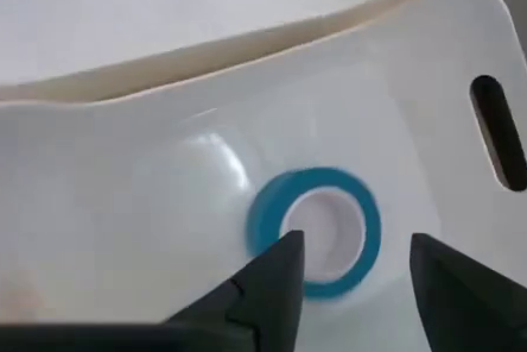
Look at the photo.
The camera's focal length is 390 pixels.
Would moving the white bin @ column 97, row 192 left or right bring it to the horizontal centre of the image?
right
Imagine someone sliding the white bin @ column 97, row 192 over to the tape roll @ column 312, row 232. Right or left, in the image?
right
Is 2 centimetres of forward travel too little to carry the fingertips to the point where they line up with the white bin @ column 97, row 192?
Yes.
